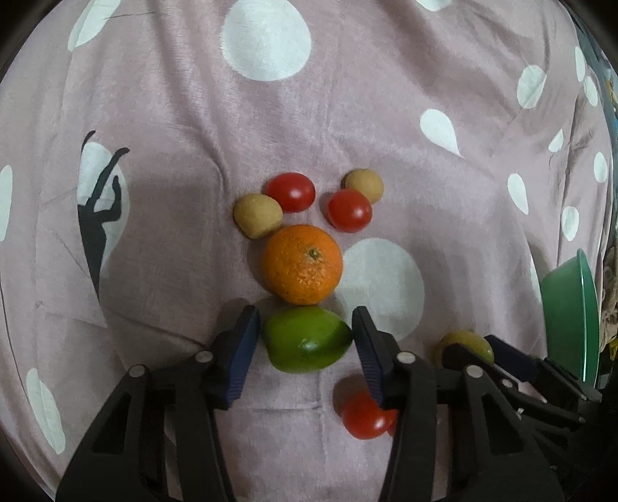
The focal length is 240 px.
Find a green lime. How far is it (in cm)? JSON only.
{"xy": [306, 340], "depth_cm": 9.7}
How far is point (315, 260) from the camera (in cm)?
10.7
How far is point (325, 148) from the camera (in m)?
0.148
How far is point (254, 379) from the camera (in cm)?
10.8
